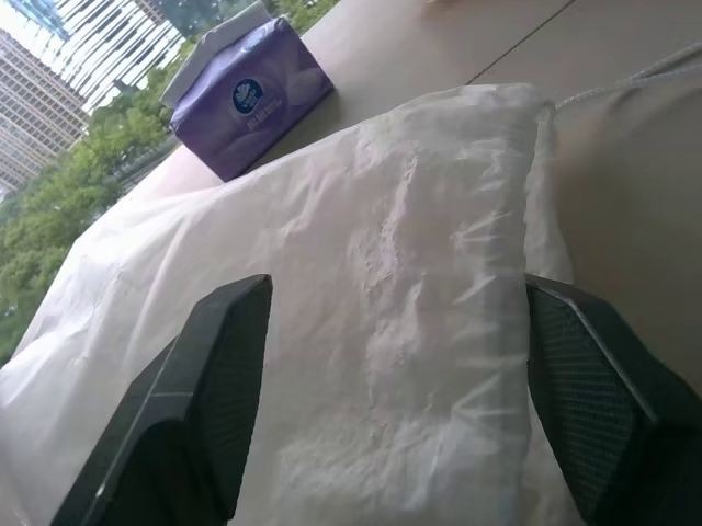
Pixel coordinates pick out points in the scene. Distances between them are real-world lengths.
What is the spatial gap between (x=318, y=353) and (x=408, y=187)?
2.06 inches

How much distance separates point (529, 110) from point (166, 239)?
0.475 ft

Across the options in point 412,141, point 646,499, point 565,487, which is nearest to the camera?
point 646,499

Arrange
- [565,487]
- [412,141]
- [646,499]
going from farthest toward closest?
[412,141] → [565,487] → [646,499]

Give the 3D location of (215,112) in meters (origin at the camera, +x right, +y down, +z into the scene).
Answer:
(-0.101, -0.114, 0.317)

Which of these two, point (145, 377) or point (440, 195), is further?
point (440, 195)

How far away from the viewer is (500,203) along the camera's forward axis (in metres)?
0.104

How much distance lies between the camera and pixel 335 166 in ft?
0.493

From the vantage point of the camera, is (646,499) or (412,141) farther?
(412,141)

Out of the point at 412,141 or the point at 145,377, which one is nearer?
the point at 145,377

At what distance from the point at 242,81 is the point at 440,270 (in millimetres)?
272

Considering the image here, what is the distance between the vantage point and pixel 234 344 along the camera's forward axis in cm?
7.5

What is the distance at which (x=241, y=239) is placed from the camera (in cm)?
16.1

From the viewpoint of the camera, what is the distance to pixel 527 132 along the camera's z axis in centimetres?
12.2

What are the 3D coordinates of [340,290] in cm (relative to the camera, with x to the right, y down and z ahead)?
(-0.3, 0.7, 12.5)

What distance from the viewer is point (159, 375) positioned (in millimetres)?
64

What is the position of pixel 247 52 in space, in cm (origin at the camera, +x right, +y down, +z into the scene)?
(-7.6, -15.4, 30.9)

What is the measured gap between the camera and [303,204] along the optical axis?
15.1 centimetres

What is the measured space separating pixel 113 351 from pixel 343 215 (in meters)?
0.103

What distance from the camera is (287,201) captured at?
6.17 inches

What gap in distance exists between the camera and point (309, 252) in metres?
0.139

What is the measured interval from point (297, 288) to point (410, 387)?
54mm
